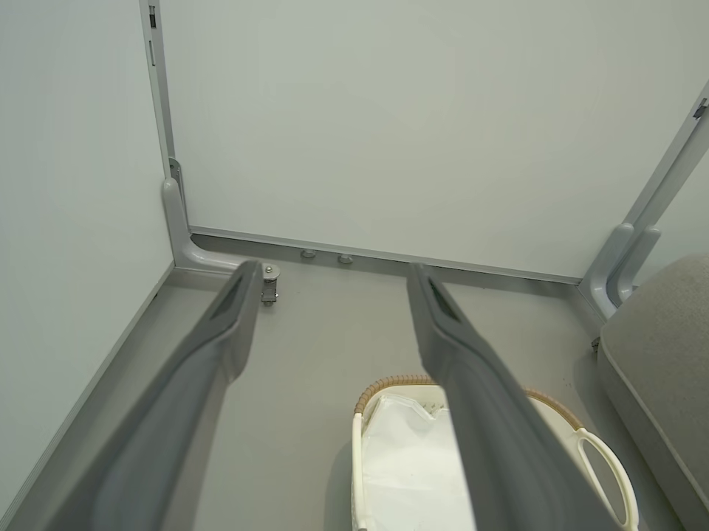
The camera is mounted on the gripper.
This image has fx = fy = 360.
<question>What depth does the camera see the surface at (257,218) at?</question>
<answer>83.6 cm.</answer>
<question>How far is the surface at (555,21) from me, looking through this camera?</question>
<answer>62.6 cm.</answer>
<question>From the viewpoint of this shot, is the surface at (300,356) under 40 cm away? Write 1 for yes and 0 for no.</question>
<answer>0</answer>
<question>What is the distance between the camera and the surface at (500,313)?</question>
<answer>89.6 cm.</answer>
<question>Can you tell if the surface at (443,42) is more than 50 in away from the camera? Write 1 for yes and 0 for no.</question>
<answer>0</answer>
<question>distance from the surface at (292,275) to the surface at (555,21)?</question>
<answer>71.0 cm.</answer>
